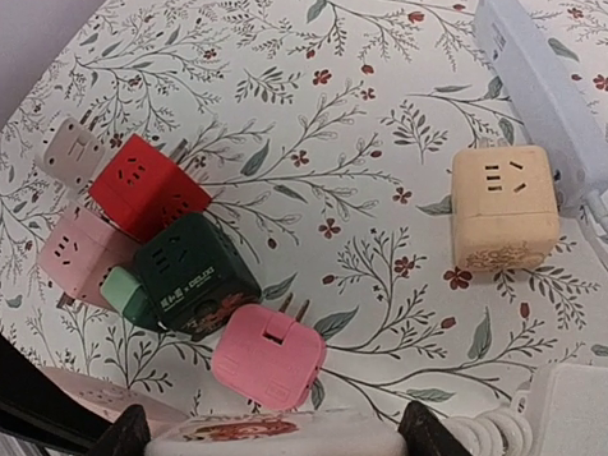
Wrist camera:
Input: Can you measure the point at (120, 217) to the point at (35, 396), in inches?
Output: I'd say 8 in.
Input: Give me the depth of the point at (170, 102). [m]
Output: Depth: 0.39 m.
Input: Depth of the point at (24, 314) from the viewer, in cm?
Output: That's 35 cm.
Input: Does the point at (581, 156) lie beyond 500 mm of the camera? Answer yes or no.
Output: no
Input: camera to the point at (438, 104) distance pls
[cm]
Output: Looks like 31 cm.
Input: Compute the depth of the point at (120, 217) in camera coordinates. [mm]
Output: 280 mm, roughly.
